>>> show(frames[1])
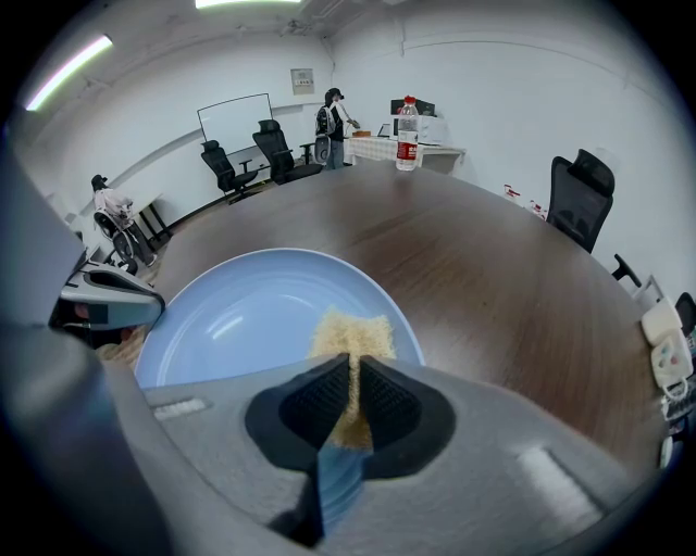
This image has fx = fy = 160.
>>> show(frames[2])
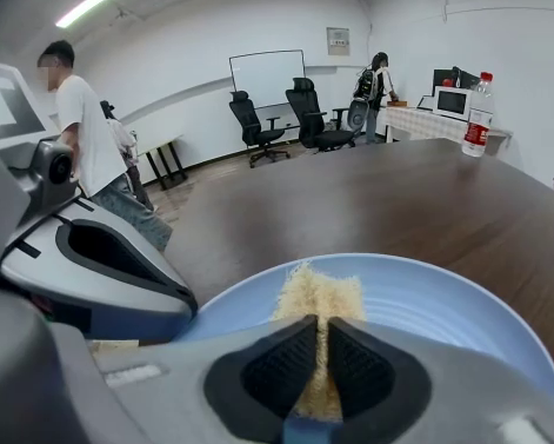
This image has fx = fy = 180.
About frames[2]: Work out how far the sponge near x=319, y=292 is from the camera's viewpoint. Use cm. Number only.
11.5

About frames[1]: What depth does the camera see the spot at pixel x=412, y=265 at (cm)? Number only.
18.8

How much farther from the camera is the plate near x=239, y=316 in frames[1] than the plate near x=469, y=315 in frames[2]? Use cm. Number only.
8.2

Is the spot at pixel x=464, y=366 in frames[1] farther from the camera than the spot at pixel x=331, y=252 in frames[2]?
No

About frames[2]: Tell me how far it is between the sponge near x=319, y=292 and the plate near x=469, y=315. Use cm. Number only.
10.7

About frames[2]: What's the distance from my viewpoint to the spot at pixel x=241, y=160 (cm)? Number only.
349.8

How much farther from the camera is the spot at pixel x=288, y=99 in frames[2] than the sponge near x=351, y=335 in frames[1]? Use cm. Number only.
185.7

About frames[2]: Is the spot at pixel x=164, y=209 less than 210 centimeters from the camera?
No

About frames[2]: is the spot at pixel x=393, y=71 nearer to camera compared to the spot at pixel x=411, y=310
No

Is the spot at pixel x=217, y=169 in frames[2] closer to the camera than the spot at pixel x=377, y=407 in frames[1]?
No

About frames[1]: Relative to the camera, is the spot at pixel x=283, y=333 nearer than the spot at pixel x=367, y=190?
Yes

